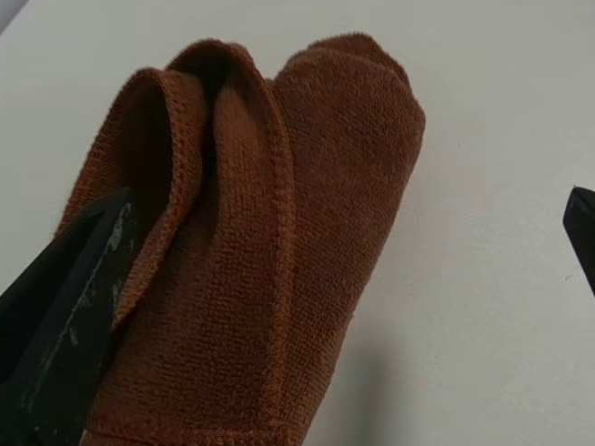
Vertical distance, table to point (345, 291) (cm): 4.8
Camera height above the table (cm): 20.0
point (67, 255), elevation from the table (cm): 11.1
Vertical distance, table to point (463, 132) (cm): 0.0
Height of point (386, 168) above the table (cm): 4.9
